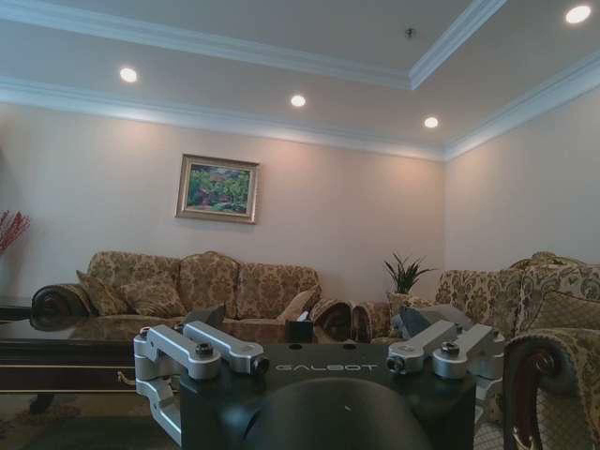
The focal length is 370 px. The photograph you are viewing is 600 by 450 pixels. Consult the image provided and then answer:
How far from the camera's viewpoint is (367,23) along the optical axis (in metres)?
2.498

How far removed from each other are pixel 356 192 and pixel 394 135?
78.1cm

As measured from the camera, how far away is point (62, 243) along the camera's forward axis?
126.41 inches

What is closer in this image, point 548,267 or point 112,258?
point 548,267

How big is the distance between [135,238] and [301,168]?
5.740ft

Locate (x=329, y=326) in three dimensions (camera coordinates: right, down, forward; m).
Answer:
(0.252, 0.738, 2.726)

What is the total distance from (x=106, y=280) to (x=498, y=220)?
11.263 ft

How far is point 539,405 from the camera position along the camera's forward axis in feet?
4.007

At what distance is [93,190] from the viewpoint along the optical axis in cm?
332.8

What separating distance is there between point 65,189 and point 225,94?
66.43 inches

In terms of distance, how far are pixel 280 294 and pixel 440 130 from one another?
7.857ft

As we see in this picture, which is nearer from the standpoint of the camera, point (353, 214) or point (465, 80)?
point (465, 80)

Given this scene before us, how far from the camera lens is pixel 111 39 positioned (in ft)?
8.637

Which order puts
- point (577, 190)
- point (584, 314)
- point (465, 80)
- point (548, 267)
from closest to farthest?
point (584, 314)
point (548, 267)
point (577, 190)
point (465, 80)

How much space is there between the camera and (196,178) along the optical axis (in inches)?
139.54

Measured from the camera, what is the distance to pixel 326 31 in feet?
8.523

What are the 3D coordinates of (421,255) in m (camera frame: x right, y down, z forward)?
(1.358, 0.301, 3.951)

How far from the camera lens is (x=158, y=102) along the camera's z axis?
354.0cm

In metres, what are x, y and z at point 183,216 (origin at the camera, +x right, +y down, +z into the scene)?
(-1.064, -0.110, 3.468)

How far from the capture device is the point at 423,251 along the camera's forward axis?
156.04 inches

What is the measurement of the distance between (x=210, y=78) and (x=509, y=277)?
2688 millimetres

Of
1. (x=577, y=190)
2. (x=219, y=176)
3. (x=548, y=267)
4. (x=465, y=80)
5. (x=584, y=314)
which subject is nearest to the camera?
(x=584, y=314)

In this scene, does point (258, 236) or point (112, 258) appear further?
point (258, 236)
